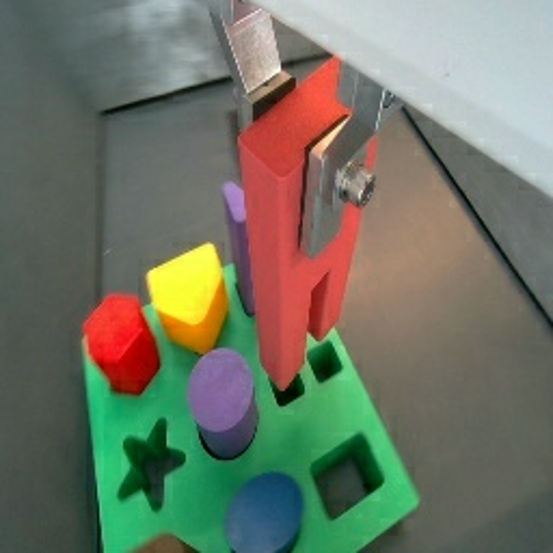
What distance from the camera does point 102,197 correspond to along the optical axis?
500mm

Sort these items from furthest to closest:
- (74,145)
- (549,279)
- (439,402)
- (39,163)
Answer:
1. (74,145)
2. (39,163)
3. (549,279)
4. (439,402)

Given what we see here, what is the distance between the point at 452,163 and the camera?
1.592ft

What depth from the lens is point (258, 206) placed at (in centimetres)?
13.4

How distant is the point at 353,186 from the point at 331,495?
26.1 centimetres

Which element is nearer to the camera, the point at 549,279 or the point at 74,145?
the point at 549,279

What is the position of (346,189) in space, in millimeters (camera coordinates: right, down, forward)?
(25, -22, 110)

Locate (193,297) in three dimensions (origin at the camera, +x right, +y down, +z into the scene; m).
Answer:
(-0.066, 0.012, 0.291)

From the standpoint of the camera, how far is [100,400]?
306mm

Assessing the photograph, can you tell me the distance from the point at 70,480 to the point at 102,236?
24.8 centimetres

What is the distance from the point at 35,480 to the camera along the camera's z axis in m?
0.28

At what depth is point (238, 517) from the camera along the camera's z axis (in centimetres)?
21.4

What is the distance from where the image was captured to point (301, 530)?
0.25 meters

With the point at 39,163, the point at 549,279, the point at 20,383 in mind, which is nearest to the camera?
the point at 20,383

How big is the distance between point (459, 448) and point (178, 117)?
21.30 inches

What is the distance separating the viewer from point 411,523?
295 millimetres

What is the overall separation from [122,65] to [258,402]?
0.52 meters

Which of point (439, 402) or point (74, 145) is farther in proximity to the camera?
point (74, 145)

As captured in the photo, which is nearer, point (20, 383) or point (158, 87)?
point (20, 383)

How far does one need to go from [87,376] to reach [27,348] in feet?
0.22

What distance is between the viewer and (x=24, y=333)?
0.33 metres

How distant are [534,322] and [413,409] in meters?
0.17

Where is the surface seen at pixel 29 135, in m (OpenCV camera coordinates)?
(-0.317, -0.142, 0.440)
